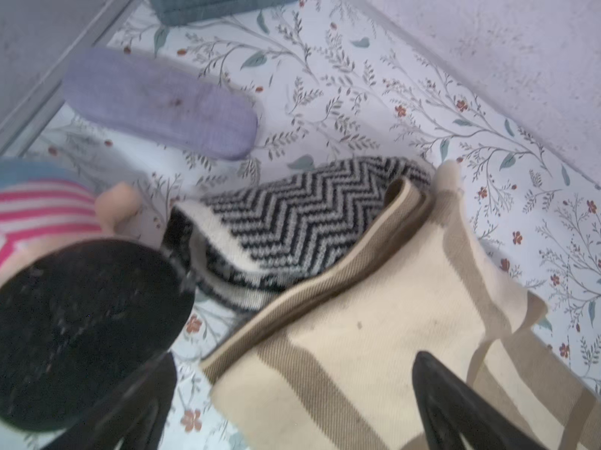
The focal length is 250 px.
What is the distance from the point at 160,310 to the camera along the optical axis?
0.517 ft

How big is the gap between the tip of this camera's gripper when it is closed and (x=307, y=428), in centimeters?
15.4

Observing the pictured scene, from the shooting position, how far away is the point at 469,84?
327 mm

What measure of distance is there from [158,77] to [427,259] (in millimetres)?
257

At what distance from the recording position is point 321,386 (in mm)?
206

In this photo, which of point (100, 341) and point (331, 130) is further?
point (331, 130)

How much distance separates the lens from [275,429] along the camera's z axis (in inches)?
8.25

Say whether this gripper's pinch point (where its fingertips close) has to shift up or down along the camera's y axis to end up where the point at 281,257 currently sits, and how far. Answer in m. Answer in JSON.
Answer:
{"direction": "up", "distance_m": 0.028}

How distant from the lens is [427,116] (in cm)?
30.5

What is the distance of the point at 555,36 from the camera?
268 mm

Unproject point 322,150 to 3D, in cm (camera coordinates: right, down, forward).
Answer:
(2.4, -7.6, 27.5)

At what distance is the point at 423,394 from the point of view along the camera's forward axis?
0.089 metres

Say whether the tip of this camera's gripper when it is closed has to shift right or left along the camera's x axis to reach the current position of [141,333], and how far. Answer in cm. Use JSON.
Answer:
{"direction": "left", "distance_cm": 9.4}

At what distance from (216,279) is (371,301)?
0.375ft

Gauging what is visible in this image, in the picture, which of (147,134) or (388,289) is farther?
(147,134)

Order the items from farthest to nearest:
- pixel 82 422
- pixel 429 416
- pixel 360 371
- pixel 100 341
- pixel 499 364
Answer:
pixel 499 364
pixel 360 371
pixel 100 341
pixel 429 416
pixel 82 422

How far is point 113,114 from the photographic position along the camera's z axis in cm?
20.7

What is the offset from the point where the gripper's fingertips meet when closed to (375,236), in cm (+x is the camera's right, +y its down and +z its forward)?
(5.0, -4.2, 7.6)

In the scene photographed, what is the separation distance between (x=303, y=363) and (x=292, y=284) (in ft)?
0.214

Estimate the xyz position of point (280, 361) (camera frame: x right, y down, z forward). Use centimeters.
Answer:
(-1.6, 10.3, 20.2)

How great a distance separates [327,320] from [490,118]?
327 millimetres

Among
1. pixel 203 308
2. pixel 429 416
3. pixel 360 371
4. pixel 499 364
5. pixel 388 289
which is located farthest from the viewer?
pixel 499 364

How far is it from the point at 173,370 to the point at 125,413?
27mm

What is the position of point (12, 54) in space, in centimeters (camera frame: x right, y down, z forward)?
(-27.2, -15.2, 23.6)

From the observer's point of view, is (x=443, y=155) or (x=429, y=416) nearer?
(x=429, y=416)

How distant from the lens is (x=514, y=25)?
27.6 cm

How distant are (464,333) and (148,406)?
0.707 feet
